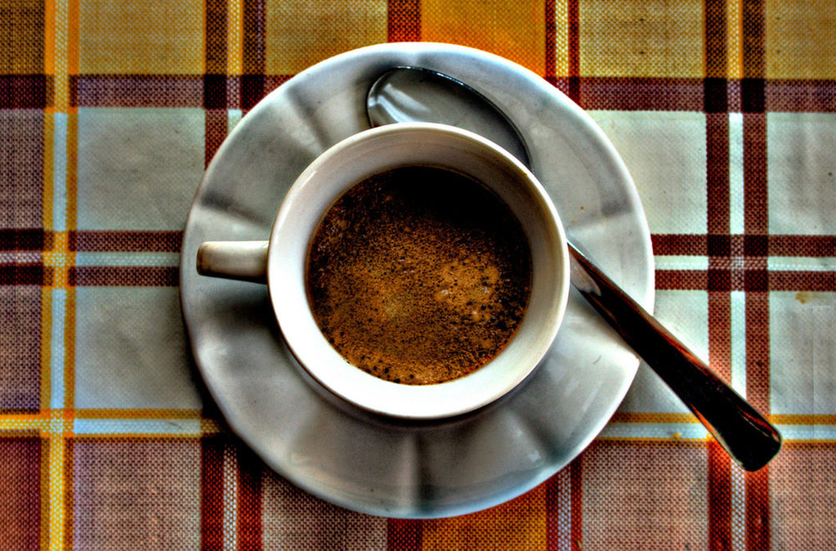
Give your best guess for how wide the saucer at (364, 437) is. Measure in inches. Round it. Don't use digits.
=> five inches
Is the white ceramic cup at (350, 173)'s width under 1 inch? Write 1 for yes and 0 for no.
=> 0
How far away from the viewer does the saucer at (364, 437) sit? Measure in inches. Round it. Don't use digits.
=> seven inches
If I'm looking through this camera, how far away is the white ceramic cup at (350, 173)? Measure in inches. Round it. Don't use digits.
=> seven inches
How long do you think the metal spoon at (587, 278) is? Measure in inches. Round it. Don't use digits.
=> five inches
